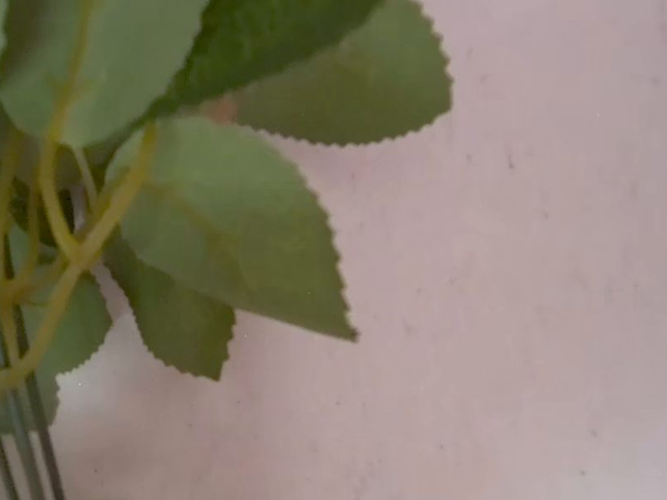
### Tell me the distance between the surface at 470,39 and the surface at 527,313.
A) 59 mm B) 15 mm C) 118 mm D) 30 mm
A

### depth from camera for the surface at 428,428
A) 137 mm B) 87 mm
A

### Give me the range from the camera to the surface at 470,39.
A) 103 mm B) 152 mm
B

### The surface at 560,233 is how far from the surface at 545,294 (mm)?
13 mm.

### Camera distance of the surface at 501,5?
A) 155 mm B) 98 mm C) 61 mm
A

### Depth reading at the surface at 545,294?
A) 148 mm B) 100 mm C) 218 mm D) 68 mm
A

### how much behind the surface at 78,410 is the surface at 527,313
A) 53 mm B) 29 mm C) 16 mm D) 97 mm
B

